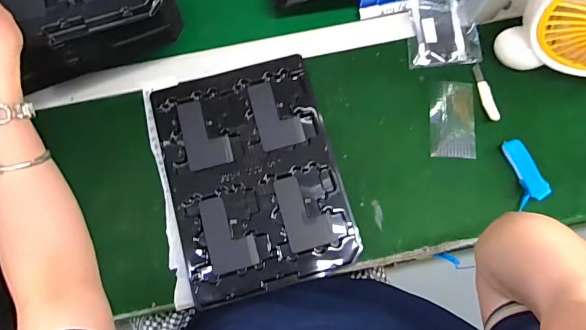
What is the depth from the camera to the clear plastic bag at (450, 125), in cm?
56.5
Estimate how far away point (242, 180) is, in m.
0.531
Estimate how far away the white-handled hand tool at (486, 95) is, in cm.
56.4
